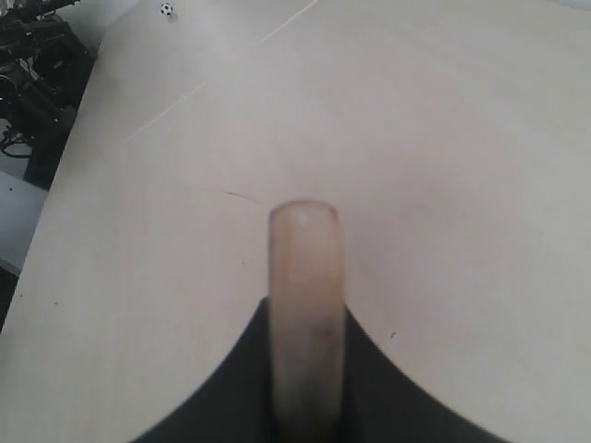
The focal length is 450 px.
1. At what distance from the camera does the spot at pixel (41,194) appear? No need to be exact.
1352 millimeters
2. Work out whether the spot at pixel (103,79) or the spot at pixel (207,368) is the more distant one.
The spot at pixel (103,79)
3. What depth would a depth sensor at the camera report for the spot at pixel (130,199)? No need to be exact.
625 millimeters
